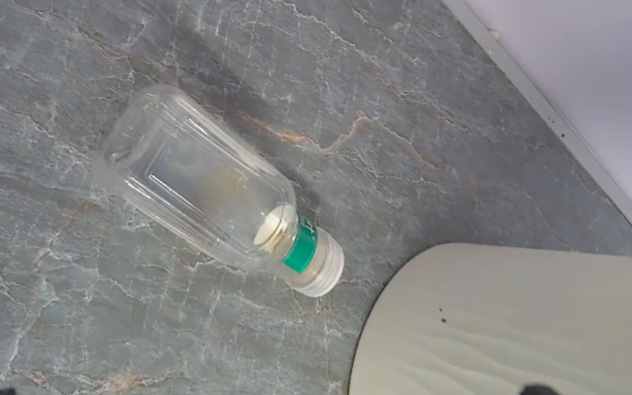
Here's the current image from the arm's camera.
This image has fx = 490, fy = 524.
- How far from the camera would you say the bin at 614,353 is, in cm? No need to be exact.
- 27 cm
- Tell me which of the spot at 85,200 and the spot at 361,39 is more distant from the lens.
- The spot at 361,39
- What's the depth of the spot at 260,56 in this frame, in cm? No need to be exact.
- 33 cm
